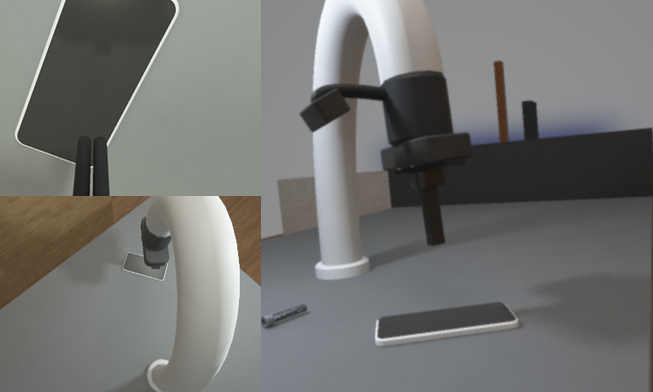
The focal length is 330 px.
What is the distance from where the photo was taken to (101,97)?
0.237 meters

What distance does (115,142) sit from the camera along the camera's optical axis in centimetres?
26.4

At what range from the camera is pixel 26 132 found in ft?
0.811

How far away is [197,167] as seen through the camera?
279mm

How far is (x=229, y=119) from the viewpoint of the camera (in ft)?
0.848

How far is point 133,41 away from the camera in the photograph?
21.9 centimetres

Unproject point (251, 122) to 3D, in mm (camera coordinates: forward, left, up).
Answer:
(261, -91, -19)

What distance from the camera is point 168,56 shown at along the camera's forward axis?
9.20 inches

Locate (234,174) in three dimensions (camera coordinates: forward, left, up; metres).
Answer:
(0.283, -0.086, -0.064)

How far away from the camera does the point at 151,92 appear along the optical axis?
24.6 cm

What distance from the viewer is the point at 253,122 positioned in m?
0.261
